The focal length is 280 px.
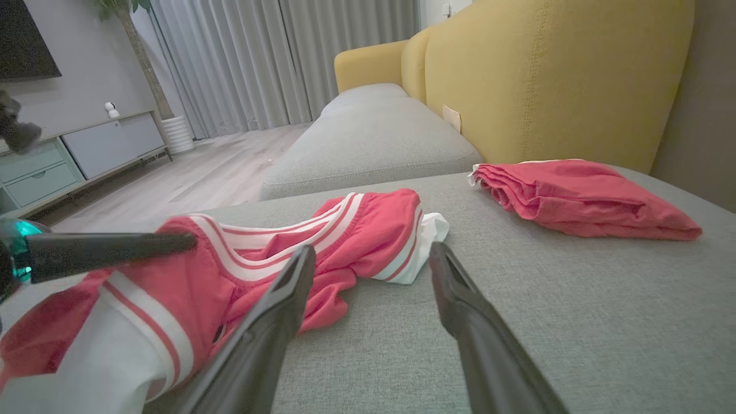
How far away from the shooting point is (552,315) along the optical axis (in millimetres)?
194

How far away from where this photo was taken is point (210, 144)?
3.353 metres

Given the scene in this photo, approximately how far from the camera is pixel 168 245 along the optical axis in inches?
7.05

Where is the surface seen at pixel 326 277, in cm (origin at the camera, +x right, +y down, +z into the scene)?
(-3.3, 3.8, 22.3)

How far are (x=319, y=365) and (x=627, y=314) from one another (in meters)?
0.212

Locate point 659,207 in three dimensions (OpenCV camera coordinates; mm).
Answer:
(247, -18, 229)

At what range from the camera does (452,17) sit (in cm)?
101.9

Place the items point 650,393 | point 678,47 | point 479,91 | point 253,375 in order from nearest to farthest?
1. point 253,375
2. point 650,393
3. point 678,47
4. point 479,91

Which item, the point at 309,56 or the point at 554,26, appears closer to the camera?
the point at 554,26

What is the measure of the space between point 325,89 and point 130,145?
2.161 m

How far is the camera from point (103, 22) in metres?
2.459

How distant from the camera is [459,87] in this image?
0.866 m

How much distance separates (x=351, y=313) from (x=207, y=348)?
0.326 ft

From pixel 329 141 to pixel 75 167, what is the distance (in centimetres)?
218.9

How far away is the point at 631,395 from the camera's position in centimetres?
14.8

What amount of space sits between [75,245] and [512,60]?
661 millimetres

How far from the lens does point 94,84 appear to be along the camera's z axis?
235.9cm

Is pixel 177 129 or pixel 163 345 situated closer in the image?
pixel 163 345

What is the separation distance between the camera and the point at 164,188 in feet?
6.586

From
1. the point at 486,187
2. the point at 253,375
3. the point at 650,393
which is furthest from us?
the point at 486,187

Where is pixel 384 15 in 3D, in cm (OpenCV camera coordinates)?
(18.7, -241.4, 314.1)

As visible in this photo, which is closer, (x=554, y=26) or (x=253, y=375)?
(x=253, y=375)

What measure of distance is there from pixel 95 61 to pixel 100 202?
1.452 m
